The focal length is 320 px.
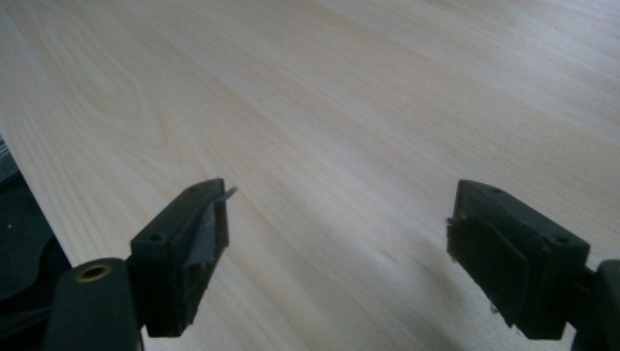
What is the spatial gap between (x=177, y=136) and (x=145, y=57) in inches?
2.84

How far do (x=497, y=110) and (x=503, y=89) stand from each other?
13 mm

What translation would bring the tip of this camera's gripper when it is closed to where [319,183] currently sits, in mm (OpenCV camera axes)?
(-4, -3, 29)

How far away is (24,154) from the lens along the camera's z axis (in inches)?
6.98

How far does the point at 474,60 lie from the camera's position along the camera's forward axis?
15.9cm

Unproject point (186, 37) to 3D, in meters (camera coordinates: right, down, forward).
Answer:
(-0.079, -0.088, 0.202)

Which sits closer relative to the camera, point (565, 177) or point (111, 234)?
point (565, 177)

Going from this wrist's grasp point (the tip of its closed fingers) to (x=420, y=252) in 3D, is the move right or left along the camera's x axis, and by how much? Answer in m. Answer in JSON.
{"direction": "right", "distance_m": 0.034}

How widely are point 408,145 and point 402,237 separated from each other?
0.140ft

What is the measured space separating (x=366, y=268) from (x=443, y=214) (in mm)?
38

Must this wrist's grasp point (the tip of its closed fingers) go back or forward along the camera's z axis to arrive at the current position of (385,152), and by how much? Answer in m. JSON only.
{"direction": "forward", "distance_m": 0.031}

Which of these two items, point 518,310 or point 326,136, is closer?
point 518,310

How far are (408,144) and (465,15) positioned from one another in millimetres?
90

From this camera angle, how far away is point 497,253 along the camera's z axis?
7.3cm

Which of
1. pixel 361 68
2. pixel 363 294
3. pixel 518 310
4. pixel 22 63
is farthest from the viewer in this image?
pixel 22 63

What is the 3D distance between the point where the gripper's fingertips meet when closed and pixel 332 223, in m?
0.024

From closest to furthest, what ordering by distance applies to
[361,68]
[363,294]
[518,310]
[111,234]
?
[518,310] → [363,294] → [111,234] → [361,68]

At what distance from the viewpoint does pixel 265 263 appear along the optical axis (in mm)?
129

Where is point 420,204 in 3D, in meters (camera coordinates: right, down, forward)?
(0.046, 0.012, 0.130)

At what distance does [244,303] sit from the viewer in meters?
0.123

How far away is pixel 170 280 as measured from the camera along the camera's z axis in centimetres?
6.6

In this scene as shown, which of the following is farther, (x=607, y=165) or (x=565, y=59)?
(x=565, y=59)

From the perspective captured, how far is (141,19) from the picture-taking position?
218 millimetres

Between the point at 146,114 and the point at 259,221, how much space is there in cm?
9.6

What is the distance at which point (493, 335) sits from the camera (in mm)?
106

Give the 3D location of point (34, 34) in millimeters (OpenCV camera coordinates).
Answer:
(-200, -102, 230)

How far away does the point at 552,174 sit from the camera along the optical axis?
0.127m
